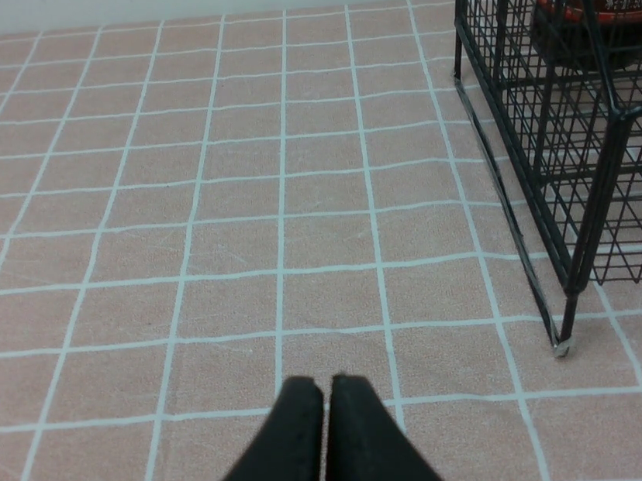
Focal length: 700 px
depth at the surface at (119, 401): 11.3 inches
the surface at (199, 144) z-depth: 17.2 inches
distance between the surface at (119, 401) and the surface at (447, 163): 8.9 inches
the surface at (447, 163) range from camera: 16.0 inches
